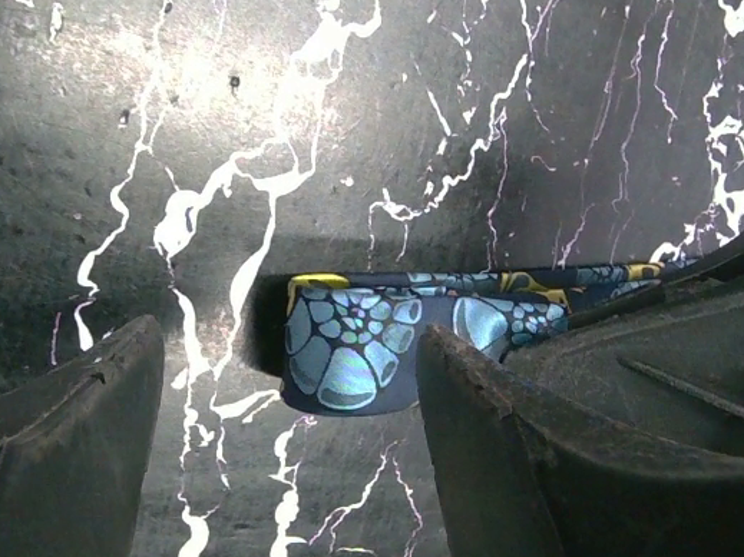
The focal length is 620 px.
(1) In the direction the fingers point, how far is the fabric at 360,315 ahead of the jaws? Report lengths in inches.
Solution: The approach-axis offset between the TCP and the fabric at 360,315 is 0.7in.
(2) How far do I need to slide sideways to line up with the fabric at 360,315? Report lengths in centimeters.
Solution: The sideways correction needed to align the end effector with the fabric at 360,315 is 2.0cm right.
